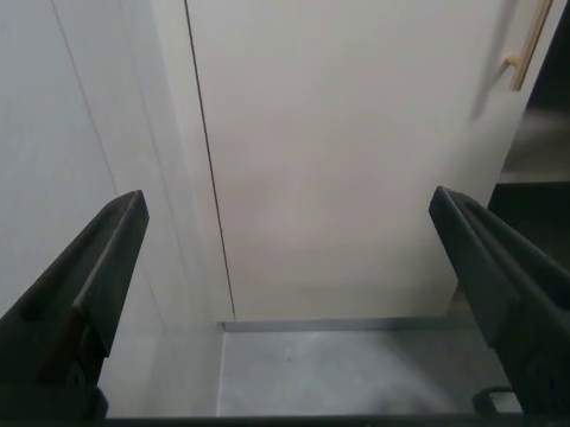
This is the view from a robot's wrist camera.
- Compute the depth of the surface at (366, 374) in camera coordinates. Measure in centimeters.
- 75.9cm
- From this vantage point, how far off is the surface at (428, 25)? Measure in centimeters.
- 40.7cm
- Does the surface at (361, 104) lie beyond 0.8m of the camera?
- no
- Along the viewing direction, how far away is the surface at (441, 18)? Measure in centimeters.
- 40.4cm
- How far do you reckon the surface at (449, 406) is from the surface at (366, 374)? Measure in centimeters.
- 15.6cm
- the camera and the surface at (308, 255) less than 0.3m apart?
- no
